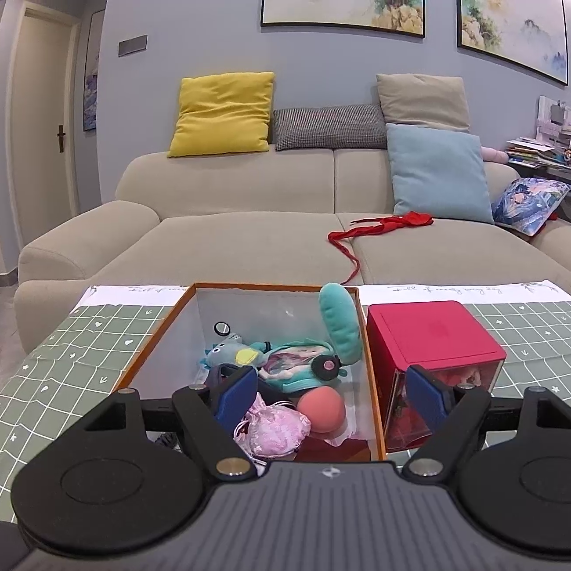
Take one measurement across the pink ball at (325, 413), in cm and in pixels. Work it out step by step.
Actual span ≈ 4.9 cm
Edge pixels: (310, 390), (337, 429)
Apparent span = sqrt((337 - 310)^2 + (429 - 390)^2) = 47 px
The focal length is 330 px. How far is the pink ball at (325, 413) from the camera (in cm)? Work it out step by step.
Distance = focal length * actual span / apparent span = 330 * 4.9 / 47 = 34.4 cm
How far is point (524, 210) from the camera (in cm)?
109.2
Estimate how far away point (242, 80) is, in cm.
114.9
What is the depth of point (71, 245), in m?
0.71
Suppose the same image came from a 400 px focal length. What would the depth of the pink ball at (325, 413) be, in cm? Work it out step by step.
Distance = focal length * actual span / apparent span = 400 * 4.9 / 47 = 41.7 cm
